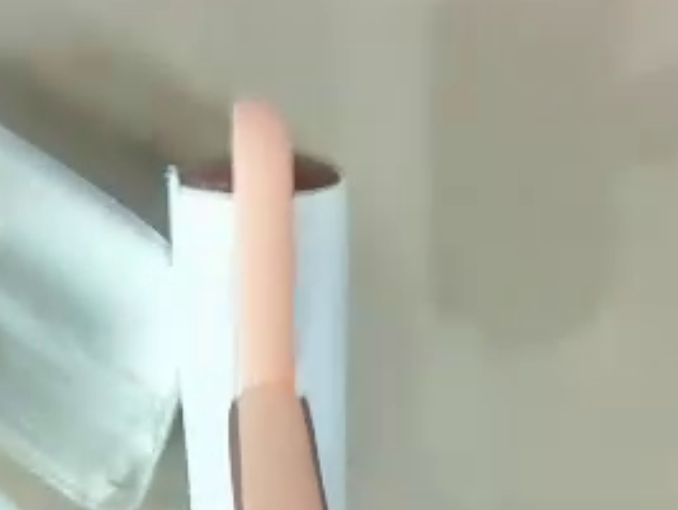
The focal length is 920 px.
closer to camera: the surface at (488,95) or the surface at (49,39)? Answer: The surface at (488,95).
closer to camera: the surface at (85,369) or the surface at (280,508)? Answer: The surface at (280,508).
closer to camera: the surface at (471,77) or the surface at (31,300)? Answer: The surface at (471,77).
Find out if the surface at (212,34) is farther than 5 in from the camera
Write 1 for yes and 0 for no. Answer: 1
